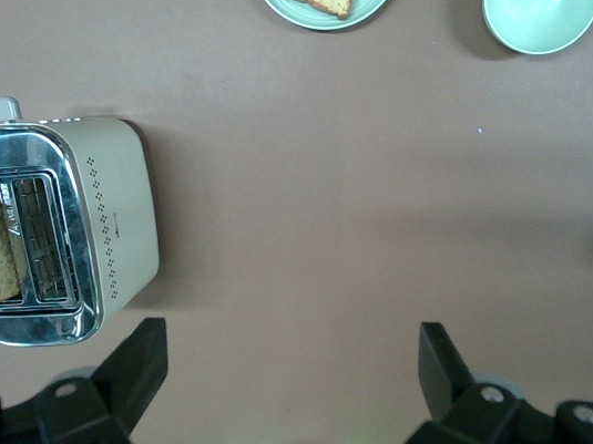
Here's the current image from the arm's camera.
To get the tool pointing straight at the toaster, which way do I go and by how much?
For the TCP to aim directly at the toaster, the required in-plane correction is 24.9 centimetres to the left and 4.2 centimetres up.
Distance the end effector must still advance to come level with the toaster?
Depth-wise, along the approach, the toaster lies in front of the fingers by 28.0 centimetres.
